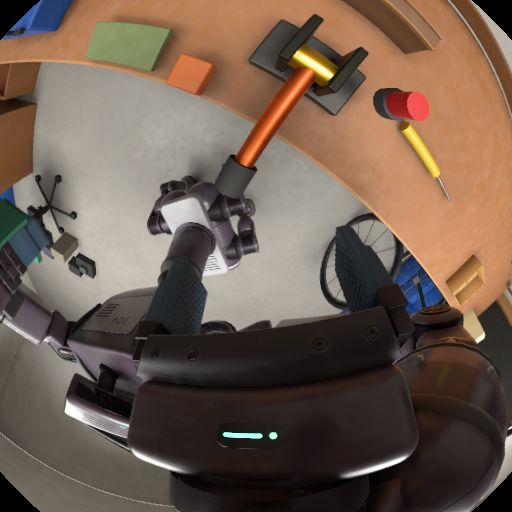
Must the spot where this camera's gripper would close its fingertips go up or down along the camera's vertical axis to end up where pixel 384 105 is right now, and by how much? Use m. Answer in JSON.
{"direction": "up", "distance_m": 0.213}

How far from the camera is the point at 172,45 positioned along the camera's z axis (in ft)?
0.722

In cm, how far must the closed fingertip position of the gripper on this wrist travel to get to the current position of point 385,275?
7.6

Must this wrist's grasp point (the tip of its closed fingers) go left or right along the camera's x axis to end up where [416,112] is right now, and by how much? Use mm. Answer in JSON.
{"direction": "right", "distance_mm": 191}

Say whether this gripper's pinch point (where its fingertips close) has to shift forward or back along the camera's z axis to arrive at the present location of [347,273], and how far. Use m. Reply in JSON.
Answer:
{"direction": "back", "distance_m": 0.029}

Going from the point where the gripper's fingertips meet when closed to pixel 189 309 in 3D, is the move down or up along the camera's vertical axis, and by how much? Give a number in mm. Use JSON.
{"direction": "down", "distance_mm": 28}

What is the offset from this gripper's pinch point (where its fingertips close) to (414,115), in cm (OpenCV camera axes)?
(18.8, -17.6, 1.7)

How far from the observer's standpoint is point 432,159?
1.049 ft

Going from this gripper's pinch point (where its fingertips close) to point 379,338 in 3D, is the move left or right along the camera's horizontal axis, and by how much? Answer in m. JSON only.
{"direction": "right", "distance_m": 0.034}

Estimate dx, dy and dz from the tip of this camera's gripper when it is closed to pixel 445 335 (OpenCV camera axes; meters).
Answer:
(0.219, 0.089, 0.019)

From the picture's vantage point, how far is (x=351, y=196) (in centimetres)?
131.1

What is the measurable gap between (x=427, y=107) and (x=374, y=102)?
0.283 ft

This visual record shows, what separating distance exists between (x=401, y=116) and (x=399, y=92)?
0.035 metres

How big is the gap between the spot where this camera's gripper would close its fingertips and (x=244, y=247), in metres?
0.826

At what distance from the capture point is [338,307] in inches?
47.07

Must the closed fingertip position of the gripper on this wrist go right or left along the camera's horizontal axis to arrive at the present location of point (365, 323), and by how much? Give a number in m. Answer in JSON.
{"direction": "right", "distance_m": 0.031}

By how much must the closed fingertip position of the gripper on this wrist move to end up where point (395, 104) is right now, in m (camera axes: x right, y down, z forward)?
(0.175, -0.201, 0.032)

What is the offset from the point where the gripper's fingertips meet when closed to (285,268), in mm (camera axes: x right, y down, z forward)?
(258, 106, 1654)

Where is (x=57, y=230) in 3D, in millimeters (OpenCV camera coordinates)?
(-2317, -298, 1525)
